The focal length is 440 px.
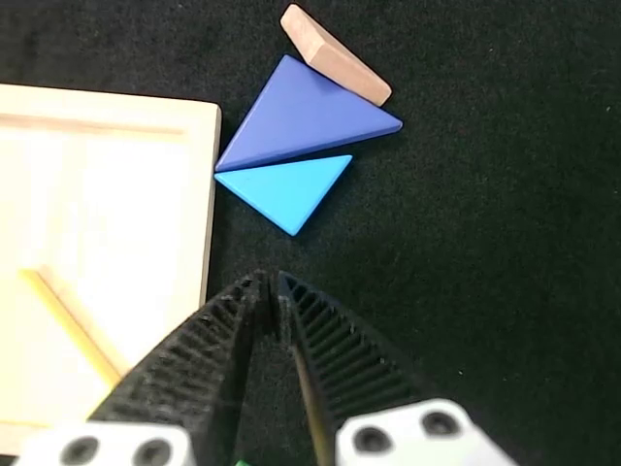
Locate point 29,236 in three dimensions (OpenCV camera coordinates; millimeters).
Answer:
(-97, 4, 156)

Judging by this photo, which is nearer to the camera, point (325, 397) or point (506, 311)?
point (325, 397)

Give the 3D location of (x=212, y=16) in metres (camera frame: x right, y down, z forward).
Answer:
(-0.035, -0.079, 0.168)

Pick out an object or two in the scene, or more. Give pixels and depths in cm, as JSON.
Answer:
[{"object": "light blue triangle", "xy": [288, 189], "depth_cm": 15.5}, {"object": "dark blue triangle", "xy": [302, 116], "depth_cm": 15.7}]

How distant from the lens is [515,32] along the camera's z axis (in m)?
0.17

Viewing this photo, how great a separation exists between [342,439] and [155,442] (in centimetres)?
3.1

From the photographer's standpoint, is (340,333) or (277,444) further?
(277,444)

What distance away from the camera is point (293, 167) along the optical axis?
15.5cm

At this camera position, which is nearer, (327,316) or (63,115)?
(327,316)

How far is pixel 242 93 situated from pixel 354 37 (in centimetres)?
4.8

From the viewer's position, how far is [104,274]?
0.15 m

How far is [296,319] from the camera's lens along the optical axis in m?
0.11

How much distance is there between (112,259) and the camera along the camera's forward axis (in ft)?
0.51

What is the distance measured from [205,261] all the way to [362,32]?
10.4cm

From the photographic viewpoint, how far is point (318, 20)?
0.554 ft

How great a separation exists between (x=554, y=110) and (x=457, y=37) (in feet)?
0.15

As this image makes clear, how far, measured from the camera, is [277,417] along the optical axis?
155 mm

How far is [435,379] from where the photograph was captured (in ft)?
0.52
